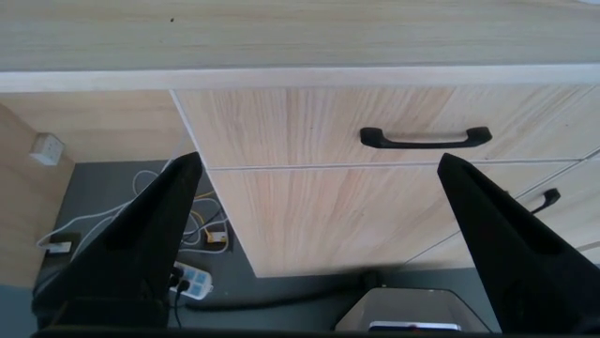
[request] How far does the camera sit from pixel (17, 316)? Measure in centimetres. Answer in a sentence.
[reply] The range from the camera to pixel (17, 316) is 87.7 cm.
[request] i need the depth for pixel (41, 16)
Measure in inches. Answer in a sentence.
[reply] Looking through the camera, pixel (41, 16) is about 8.6 in away.
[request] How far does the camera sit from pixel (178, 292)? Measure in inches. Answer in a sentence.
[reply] Looking through the camera, pixel (178, 292) is about 35.3 in away.
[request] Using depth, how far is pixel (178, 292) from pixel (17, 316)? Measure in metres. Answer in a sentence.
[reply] Going straight from pixel (178, 292) to pixel (17, 316) covers 0.451 m.
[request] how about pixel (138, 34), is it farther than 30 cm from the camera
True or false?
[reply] False.
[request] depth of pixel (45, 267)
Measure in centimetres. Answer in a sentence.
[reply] The camera sees pixel (45, 267) at a depth of 93.3 cm.
